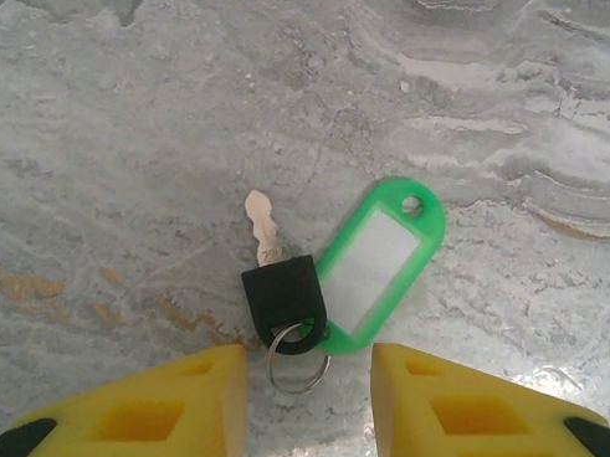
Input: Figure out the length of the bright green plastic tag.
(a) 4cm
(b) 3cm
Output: a
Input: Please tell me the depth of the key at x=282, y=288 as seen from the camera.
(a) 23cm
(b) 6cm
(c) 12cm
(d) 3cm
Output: c
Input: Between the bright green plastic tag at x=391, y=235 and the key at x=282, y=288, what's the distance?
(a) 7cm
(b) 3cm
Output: b
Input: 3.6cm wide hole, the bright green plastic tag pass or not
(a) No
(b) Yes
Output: b
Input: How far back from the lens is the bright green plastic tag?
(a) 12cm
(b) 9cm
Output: a
